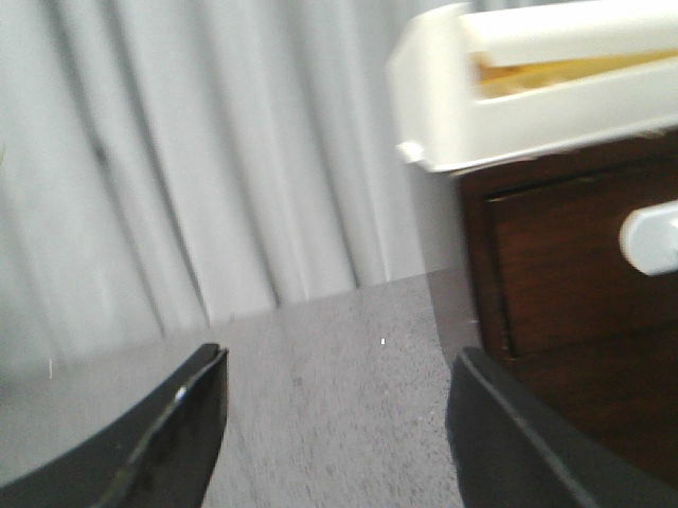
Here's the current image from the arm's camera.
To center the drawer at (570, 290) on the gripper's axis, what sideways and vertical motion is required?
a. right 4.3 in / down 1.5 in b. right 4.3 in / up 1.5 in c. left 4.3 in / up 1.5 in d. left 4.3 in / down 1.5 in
a
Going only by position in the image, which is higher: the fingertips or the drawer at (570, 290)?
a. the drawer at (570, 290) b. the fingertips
a
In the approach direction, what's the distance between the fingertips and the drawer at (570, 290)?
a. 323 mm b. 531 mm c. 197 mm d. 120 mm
d
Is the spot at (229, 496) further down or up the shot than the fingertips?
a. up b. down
b
